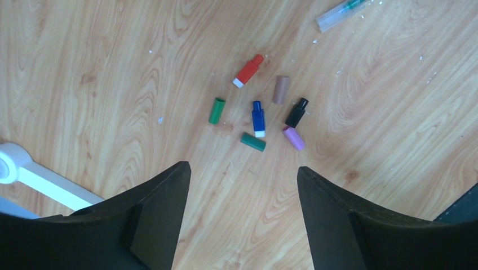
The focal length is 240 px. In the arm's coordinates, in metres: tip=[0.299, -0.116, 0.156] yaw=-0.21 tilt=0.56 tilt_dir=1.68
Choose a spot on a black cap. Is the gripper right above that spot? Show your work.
Black cap: at (297, 112)
Spot straight below the gripper: (268, 112)
Gap right in the picture ≈ 0.034 m
Gap up in the picture ≈ 0.005 m
Picture right, in the arm's axes = (cos(yaw), sin(yaw)) = (cos(-0.21), sin(-0.21)) = (0.978, -0.208)
Picture up, in the arm's axes = (-sin(yaw), cos(yaw)) = (0.208, 0.978)
Move = gap right * picture right + gap up * picture up = 0.034 * (0.978, -0.208) + 0.005 * (0.208, 0.978) = (0.034, -0.002) m
New position = tip + move = (0.299, -0.116) + (0.034, -0.002) = (0.333, -0.118) m
Length of the move = sqrt(0.034^2 + (-0.002)^2) = 0.034 m
Lined up (within 0.02 m)? 0.034 >= 0.02, so no
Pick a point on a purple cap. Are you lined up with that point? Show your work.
Purple cap: at (289, 131)
Spot straight below the gripper: (268, 112)
Gap right in the picture ≈ 0.025 m
Gap up in the picture ≈ -0.018 m
Picture right, in the arm's axes = (cos(yaw), sin(yaw)) = (cos(-0.21), sin(-0.21)) = (0.978, -0.208)
Picture up, in the arm's axes = (-sin(yaw), cos(yaw)) = (0.208, 0.978)
Move = gap right * picture right + gap up * picture up = 0.025 * (0.978, -0.208) + (-0.018) * (0.208, 0.978) = (0.021, -0.023) m
New position = tip + move = (0.299, -0.116) + (0.021, -0.023) = (0.320, -0.139) m
Length of the move = sqrt(0.021^2 + (-0.023)^2) = 0.031 m
Lined up (within 0.02 m)? 0.031 >= 0.02, so no
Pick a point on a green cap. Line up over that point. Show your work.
Green cap: at (220, 102)
Spot straight below the gripper: (268, 112)
Gap right in the picture ≈ -0.054 m
Gap up in the picture ≈ 0.012 m
Picture right, in the arm's axes = (cos(yaw), sin(yaw)) = (cos(-0.21), sin(-0.21)) = (0.978, -0.208)
Picture up, in the arm's axes = (-sin(yaw), cos(yaw)) = (0.208, 0.978)
Move = gap right * picture right + gap up * picture up = -0.054 * (0.978, -0.208) + 0.012 * (0.208, 0.978) = (-0.050, 0.023) m
New position = tip + move = (0.299, -0.116) + (-0.050, 0.023) = (0.249, -0.093) m
Length of the move = sqrt((-0.050)^2 + 0.023^2) = 0.055 m
Lined up before moving (within 0.02 m)? 0.055 >= 0.02, so no
